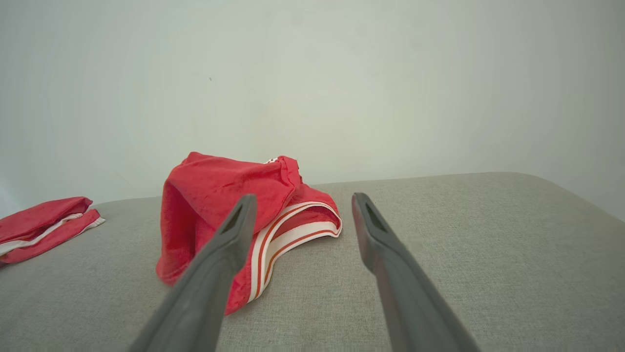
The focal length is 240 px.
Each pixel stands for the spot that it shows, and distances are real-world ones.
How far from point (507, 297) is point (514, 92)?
1.782 ft

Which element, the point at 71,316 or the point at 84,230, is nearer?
the point at 71,316

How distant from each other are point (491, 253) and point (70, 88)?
1063mm

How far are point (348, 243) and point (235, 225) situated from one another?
0.741ft

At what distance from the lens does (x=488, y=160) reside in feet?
1.972

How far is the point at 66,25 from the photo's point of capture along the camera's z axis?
59.2 centimetres

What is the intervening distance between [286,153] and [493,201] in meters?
0.481

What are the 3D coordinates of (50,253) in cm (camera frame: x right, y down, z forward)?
(-44.4, 9.8, 38.2)

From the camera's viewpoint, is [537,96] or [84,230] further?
[537,96]

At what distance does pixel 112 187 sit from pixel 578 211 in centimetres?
115.0

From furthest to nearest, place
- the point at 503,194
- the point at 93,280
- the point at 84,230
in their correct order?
the point at 84,230
the point at 503,194
the point at 93,280

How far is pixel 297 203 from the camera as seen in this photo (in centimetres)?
29.9

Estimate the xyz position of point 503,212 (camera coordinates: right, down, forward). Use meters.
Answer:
(0.264, 0.024, 0.327)

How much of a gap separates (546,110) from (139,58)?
39.98 inches

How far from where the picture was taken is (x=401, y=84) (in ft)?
1.838

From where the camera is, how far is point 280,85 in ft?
1.948

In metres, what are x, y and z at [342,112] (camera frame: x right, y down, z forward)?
(0.073, -0.208, 0.601)

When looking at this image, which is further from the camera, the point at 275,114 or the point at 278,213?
the point at 275,114

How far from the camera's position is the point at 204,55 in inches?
23.03

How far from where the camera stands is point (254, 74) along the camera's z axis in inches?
23.25

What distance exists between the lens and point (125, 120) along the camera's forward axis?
26.91 inches

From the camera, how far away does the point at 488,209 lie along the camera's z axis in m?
0.337

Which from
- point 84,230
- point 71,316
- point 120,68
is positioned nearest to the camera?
point 71,316
